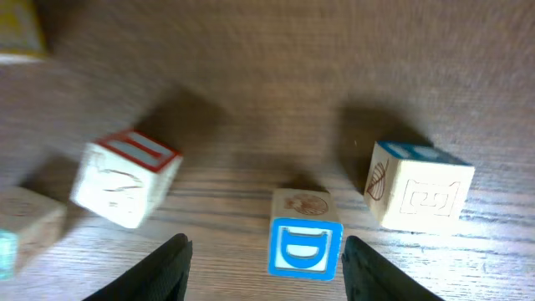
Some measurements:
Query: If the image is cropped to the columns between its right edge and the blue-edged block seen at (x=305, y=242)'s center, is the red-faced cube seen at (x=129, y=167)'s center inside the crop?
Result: no
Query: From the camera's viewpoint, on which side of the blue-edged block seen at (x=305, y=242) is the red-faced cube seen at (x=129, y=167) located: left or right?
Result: left
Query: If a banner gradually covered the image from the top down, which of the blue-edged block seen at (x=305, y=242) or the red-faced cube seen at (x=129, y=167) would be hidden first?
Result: the red-faced cube
